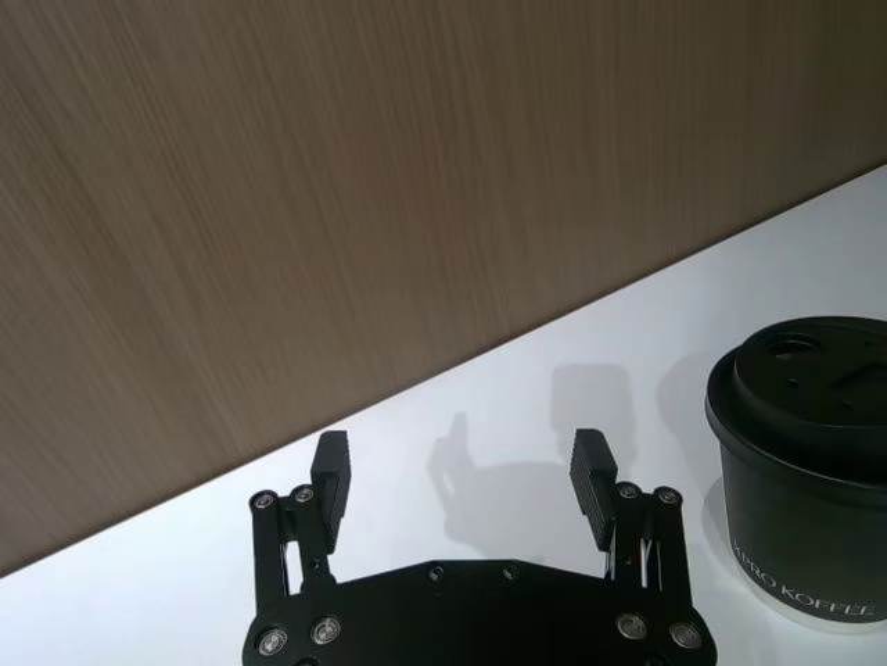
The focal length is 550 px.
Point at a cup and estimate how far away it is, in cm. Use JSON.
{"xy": [804, 471], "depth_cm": 17.0}
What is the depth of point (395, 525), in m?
0.31
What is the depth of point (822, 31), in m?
0.48
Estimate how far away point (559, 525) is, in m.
0.29
